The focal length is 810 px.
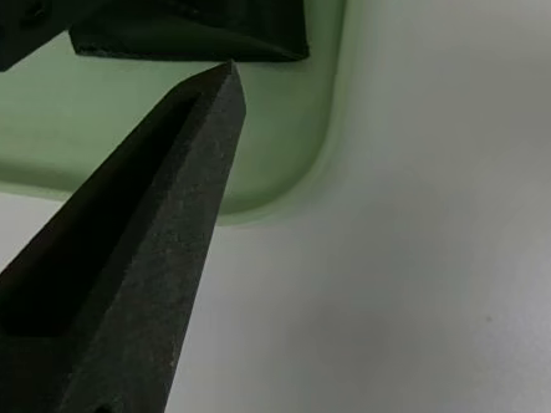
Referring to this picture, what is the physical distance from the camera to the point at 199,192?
4.21 inches

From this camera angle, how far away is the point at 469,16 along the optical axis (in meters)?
0.224

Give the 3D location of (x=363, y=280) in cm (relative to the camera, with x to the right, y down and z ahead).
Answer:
(2.6, 2.2, 24.0)

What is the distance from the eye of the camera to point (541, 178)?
0.220m

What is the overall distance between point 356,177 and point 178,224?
5.62 inches

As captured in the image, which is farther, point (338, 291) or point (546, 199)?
point (338, 291)

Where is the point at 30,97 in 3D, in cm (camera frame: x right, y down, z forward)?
(-7.2, -3.4, 26.8)

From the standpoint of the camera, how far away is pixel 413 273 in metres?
0.235

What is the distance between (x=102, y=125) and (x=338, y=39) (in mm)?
77

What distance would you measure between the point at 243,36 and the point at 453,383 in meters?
0.114

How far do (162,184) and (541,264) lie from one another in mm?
154

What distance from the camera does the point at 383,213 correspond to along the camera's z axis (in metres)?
0.236

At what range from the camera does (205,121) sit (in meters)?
0.108

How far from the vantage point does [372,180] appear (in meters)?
0.237

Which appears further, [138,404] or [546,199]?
[546,199]

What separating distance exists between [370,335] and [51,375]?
17.3 cm

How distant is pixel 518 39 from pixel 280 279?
99mm

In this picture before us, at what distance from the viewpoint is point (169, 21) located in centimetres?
22.4

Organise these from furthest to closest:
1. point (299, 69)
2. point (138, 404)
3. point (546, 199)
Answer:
point (299, 69) > point (546, 199) > point (138, 404)

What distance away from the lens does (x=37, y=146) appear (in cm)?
26.8

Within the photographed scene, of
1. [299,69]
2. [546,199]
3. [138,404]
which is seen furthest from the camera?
[299,69]

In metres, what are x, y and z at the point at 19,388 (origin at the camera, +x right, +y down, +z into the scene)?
(-0.020, 0.015, 0.075)
